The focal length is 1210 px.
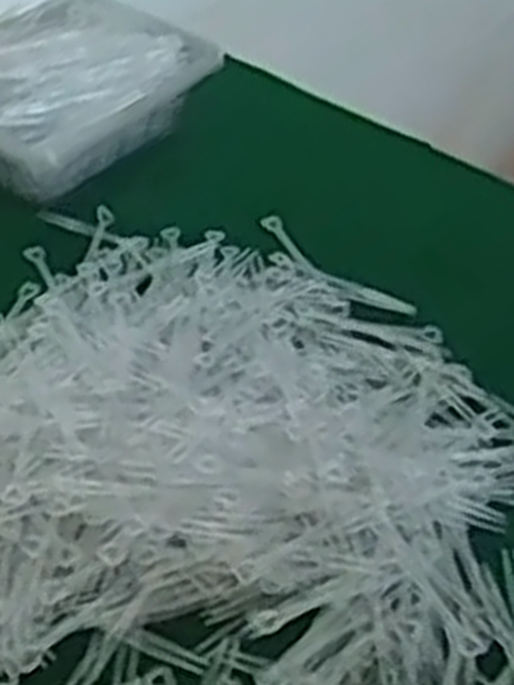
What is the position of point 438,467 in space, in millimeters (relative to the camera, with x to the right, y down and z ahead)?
(85, 59, 584)

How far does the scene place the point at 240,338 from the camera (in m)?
0.63

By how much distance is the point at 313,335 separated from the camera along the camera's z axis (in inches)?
25.49

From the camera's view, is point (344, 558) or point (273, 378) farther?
point (273, 378)

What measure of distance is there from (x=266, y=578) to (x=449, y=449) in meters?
0.13

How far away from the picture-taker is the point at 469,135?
1479mm

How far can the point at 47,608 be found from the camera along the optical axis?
509 mm

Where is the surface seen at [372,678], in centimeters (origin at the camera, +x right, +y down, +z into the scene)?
(4.7, 13.7, 50.6)

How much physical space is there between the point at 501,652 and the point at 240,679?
111 millimetres

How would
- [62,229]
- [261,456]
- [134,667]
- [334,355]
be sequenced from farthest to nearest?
[62,229]
[334,355]
[261,456]
[134,667]

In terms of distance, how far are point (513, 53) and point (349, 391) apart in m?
0.88

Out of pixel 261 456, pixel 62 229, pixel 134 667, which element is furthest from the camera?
pixel 62 229

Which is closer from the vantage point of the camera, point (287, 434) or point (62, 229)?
point (287, 434)

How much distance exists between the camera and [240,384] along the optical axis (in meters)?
0.60

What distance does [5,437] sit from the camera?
22.06 inches

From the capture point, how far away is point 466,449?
0.60 meters

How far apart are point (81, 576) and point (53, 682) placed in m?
0.05

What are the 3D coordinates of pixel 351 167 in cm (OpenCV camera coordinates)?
(6.3, -11.8, 82.1)

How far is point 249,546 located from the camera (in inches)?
21.01

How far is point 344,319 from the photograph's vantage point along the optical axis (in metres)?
0.66

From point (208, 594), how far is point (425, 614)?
9.2cm

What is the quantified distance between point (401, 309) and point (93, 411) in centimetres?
19.7

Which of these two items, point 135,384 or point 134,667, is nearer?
point 134,667
